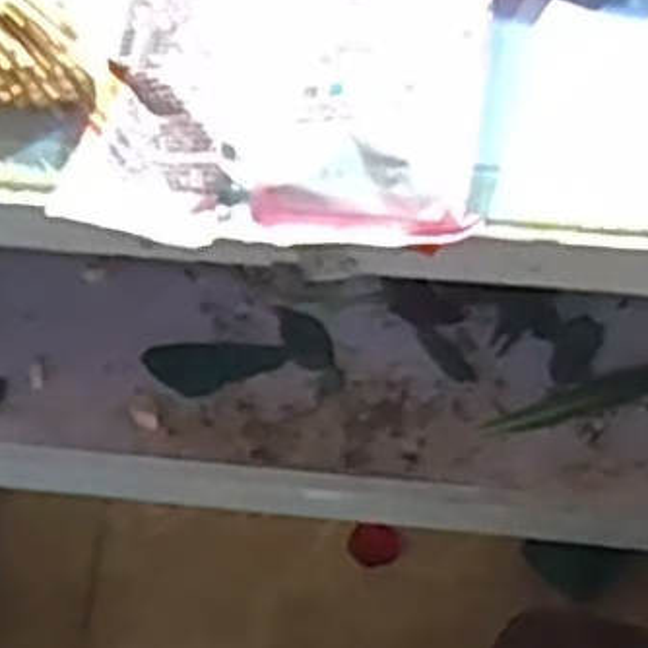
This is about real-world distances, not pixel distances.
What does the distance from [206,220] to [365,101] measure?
0.193 ft

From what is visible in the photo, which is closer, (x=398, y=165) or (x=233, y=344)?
(x=398, y=165)

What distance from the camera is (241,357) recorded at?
560mm

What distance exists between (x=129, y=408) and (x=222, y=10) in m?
0.21

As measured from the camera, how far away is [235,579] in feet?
3.54

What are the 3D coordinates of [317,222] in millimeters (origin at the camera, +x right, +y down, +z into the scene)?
(-2, -30, 375)

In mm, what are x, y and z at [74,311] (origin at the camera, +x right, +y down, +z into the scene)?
(-113, -6, 581)

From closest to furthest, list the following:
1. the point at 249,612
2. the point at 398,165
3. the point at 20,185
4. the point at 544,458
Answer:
the point at 398,165, the point at 20,185, the point at 544,458, the point at 249,612

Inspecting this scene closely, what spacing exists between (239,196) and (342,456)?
17.8 cm

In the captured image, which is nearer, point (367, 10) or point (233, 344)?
point (367, 10)

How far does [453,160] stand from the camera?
37.0 cm

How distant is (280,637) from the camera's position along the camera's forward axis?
106.9cm

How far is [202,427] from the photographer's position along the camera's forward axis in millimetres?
541

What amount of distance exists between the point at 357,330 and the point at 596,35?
0.18 meters

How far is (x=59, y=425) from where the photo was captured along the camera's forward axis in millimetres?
548

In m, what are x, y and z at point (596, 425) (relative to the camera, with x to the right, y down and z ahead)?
(0.115, 0.043, 0.531)

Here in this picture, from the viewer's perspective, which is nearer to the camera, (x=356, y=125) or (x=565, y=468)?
(x=356, y=125)

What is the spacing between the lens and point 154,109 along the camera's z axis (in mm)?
397

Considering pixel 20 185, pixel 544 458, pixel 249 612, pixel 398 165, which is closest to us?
pixel 398 165

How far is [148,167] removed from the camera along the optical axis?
393mm

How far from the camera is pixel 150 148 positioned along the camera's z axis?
15.51 inches

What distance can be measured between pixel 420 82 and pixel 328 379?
0.651ft

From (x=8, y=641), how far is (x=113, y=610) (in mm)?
110
